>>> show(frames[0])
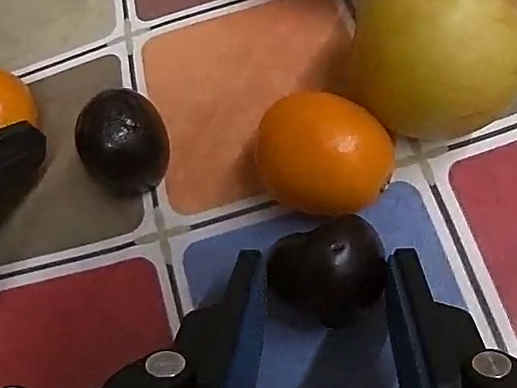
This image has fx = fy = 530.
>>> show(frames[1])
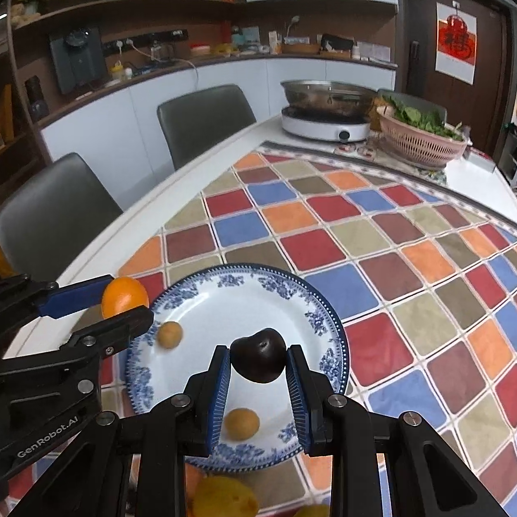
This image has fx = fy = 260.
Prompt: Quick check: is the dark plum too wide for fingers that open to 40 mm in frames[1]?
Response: nope

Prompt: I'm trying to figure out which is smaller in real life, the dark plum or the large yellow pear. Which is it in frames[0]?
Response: the dark plum

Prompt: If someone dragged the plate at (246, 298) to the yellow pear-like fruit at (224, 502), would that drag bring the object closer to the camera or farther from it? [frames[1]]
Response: closer

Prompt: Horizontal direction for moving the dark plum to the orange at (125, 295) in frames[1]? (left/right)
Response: left

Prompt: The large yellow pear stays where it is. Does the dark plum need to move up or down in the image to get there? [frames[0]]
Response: up

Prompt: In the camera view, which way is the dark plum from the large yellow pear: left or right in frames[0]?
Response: left

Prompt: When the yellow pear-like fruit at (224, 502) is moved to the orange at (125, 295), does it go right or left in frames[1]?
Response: left

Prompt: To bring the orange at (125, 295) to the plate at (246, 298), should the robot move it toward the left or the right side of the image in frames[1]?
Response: right

